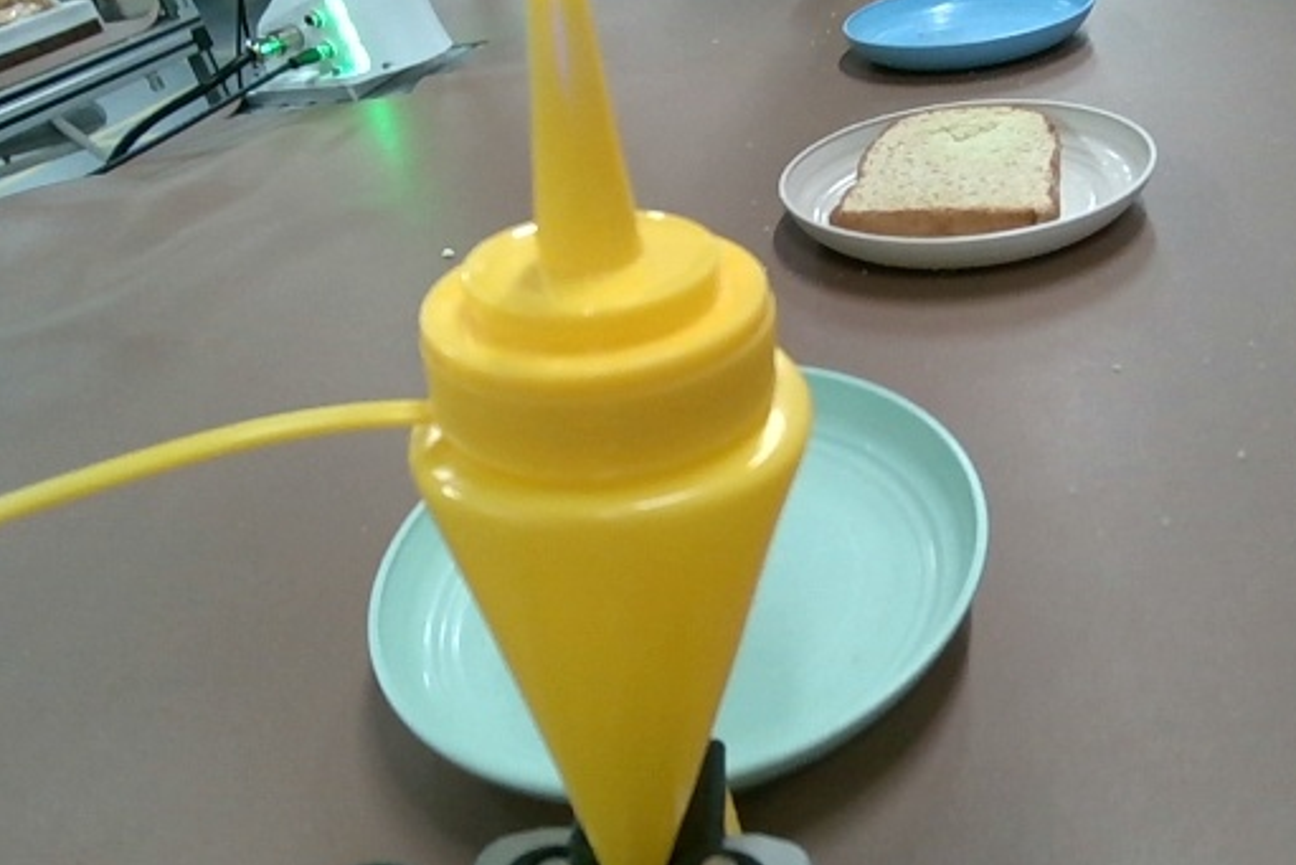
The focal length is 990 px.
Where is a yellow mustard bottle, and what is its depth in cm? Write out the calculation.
Location: (604, 457)
Edge pixels: (455, 554), (807, 431)
Size in pixels = √((807 − 455)² + (554 − 431)²) = 373 px
Real size ≈ 3.8 cm
Distance from the camera = focal length × real size / size in pixels = 990 × 3.8 / 373 = 10.1 cm
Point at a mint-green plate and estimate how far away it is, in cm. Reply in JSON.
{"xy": [873, 566], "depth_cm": 31.8}
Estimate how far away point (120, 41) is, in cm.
177.1
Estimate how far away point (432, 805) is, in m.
0.28
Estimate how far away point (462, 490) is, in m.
0.09
